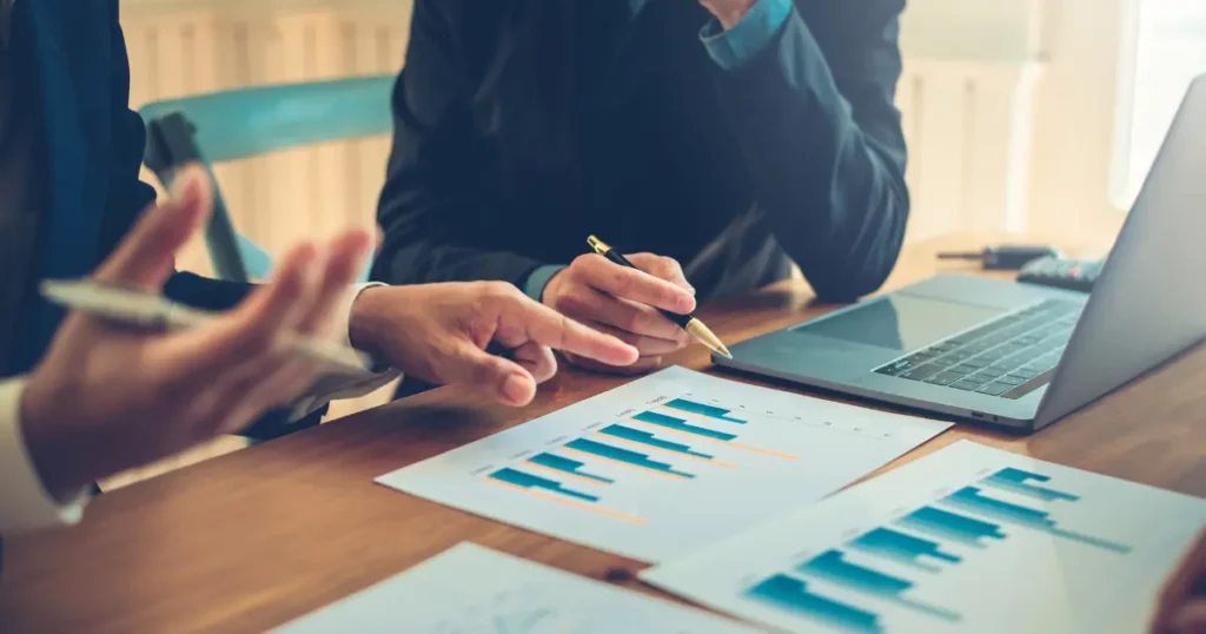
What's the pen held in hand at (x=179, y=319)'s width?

Around 0.011 m across.

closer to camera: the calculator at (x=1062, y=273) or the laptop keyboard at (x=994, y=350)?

The laptop keyboard, I think.

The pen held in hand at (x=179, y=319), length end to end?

Approximately 0.141 m.

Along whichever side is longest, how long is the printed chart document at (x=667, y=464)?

About 0.312 m.

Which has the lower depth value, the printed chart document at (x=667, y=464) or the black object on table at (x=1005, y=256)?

The nearer one is the printed chart document.

